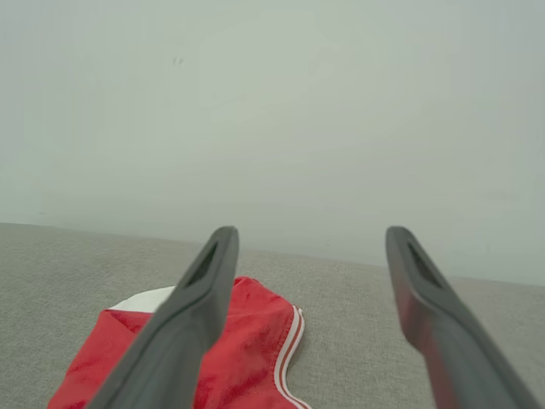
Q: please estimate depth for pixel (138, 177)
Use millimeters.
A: 742 mm
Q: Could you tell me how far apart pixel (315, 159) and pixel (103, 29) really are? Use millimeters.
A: 432 mm
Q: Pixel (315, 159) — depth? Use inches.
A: 24.6 in
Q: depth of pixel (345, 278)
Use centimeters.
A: 43.7 cm
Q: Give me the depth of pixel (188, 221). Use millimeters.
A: 739 mm
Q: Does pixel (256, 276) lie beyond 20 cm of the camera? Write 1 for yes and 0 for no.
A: 1
